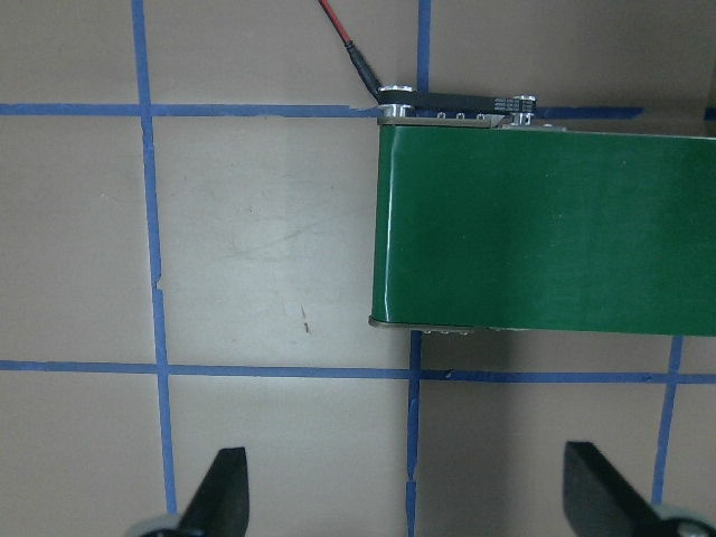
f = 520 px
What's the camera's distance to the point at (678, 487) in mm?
505 mm.
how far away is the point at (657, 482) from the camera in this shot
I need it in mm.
504 mm.
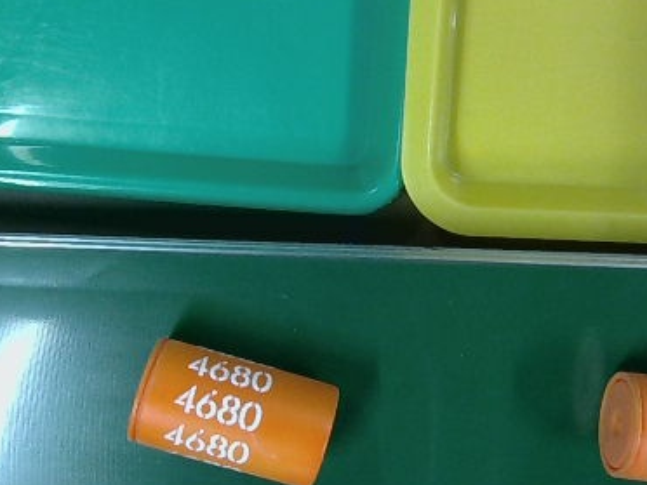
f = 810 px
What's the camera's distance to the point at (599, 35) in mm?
394 mm.
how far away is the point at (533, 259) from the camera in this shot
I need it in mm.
352 mm.
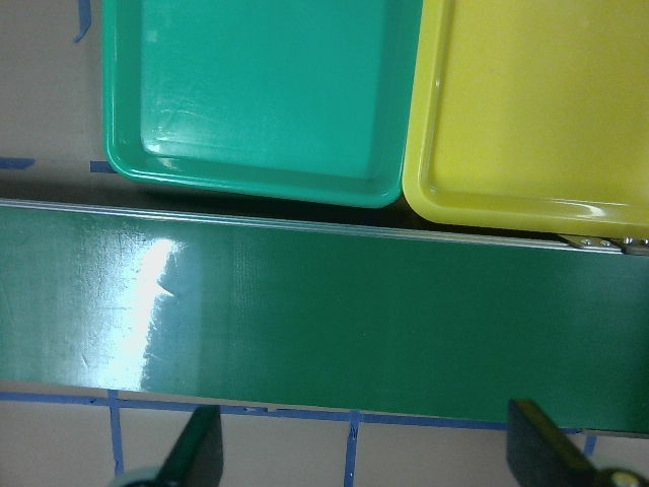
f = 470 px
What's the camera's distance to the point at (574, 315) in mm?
360 mm.
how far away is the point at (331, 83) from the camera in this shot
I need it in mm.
389 mm.
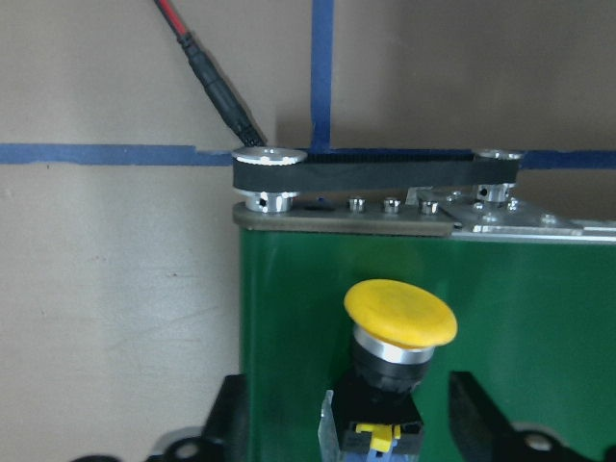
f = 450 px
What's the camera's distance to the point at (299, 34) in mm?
209 mm.
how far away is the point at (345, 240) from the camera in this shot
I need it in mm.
165 mm.
